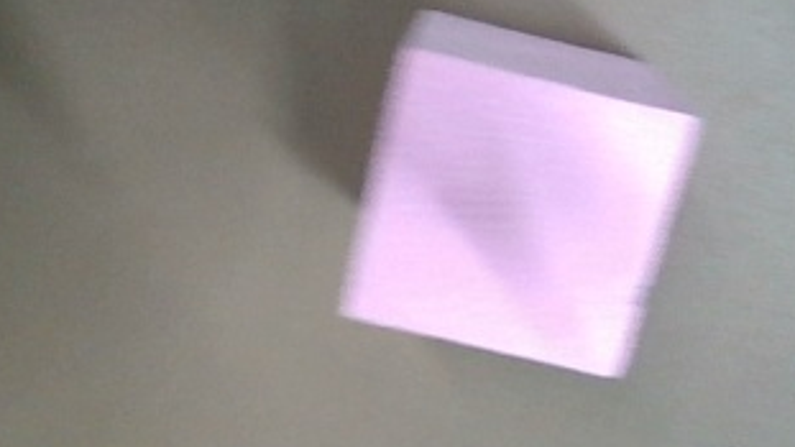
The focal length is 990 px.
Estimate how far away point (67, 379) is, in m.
0.280
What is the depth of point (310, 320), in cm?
27.3
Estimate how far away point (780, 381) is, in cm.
27.2
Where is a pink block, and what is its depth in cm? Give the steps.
Location: (532, 159)
Opposite edges: (375, 161), (668, 231)
Apparent span = √((668 − 375)² + (231 − 161)²) = 301 px
Physical span ≈ 6.1 cm
Distance from the camera = focal length × physical span / apparent span = 990 × 6.1 / 301 = 20.1 cm
